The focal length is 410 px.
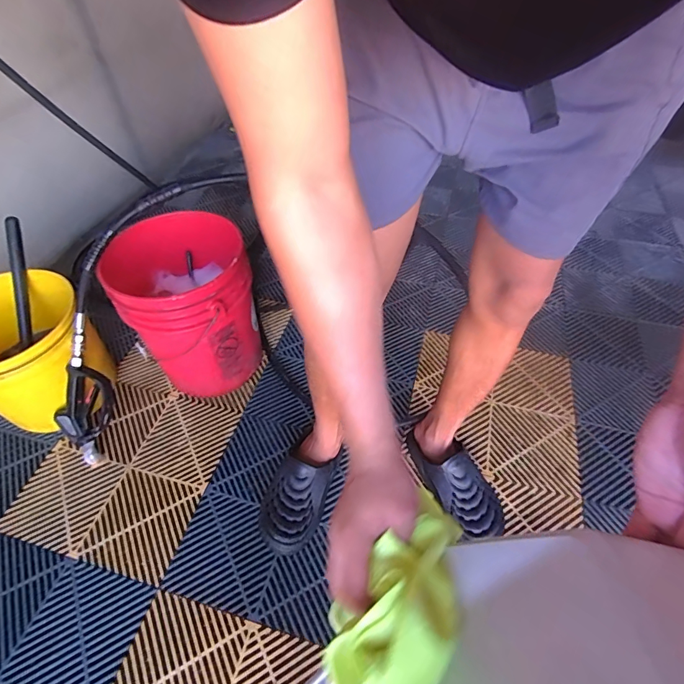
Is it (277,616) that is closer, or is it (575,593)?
(575,593)

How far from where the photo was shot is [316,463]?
33.73 inches

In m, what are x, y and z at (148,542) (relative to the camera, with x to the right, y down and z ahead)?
(-0.396, 0.412, 0.849)

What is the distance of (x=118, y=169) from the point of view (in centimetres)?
159.8

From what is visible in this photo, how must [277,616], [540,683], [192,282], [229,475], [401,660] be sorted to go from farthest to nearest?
[192,282], [229,475], [277,616], [540,683], [401,660]

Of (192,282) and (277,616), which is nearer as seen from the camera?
(277,616)

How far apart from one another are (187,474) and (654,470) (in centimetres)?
88.1

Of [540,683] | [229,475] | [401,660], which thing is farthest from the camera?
[229,475]

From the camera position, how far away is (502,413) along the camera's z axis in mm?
1012

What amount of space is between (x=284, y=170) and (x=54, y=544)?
955 millimetres

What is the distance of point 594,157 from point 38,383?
1.05 metres

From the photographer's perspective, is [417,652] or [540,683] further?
[540,683]

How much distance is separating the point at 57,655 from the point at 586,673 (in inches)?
33.91

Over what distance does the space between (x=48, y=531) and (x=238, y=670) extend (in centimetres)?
49.0

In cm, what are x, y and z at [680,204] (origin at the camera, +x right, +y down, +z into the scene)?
(126.2, -51.2, 154.3)

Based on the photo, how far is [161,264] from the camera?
3.352 ft

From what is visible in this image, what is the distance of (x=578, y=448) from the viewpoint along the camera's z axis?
0.95 meters

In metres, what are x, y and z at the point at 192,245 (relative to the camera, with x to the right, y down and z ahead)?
(-0.372, -0.240, 1.029)

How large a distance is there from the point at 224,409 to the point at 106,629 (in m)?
0.48

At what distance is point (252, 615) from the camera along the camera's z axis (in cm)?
76.1

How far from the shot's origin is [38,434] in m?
1.01

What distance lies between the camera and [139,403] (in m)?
1.05

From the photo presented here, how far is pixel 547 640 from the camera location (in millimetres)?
375
